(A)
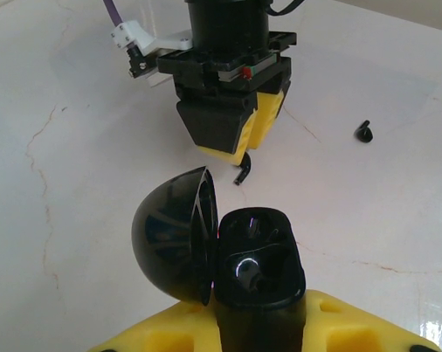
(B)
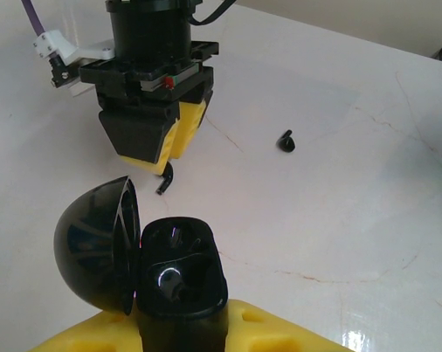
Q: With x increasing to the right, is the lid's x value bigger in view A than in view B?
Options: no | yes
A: yes
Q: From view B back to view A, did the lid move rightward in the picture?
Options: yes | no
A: yes
